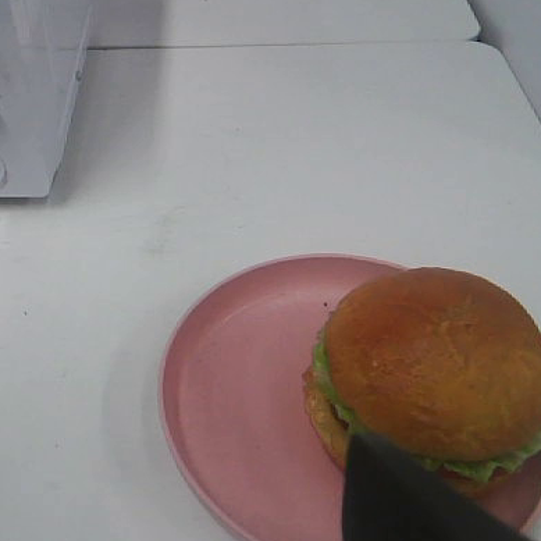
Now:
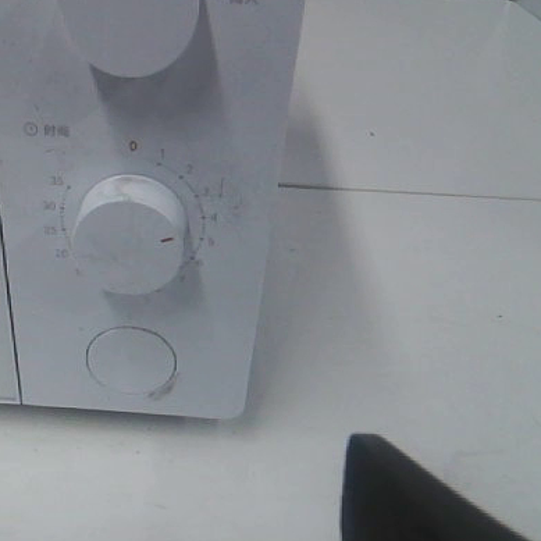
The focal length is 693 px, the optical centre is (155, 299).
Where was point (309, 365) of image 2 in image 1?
[107, 167]
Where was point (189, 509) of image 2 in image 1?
[20, 243]
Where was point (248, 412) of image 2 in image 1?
[64, 195]
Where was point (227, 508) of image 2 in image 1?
[40, 241]
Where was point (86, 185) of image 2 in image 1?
out of view
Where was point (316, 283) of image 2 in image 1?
[128, 116]
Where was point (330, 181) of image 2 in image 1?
[159, 41]
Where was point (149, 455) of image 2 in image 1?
[3, 220]
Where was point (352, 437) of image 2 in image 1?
[116, 203]
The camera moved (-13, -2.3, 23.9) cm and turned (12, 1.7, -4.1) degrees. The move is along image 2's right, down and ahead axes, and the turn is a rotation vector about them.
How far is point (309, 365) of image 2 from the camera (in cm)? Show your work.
In image 1: (107, 167)
Lens distortion: small
Without the rotation = (107, 167) rotated by (-12, -1.7, 4.1) degrees = (92, 310)
Disparity in x = 92 − 309 = -217 px
Pixels from centre = 92 − 155 = -63 px
Depth = (focal length × move right − pixels from centre × move ahead) ÷ disparity = (693 × (-13) − (-63) × 23.9) ÷ (-217) = (-9009 − (-1505.7)) ÷ (-217) = -7503.3 ÷ (-217) = 34.6 cm
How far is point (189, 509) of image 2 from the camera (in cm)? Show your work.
In image 1: (20, 243)
Lens distortion: small
Without the rotation = (20, 243) rotated by (-12, -1.7, 4.1) degrees = (-3, 378)
Disparity in x = -3 − 189 = -192 px
Pixels from centre = -3 − 155 = -158 px
Depth = (focal length × move right − pixels from centre × move ahead) ÷ disparity = (693 × (-13) − (-158) × 23.9) ÷ (-192) = (-9009 − (-3776.2)) ÷ (-192) = -5232.8 ÷ (-192) = 27.3 cm
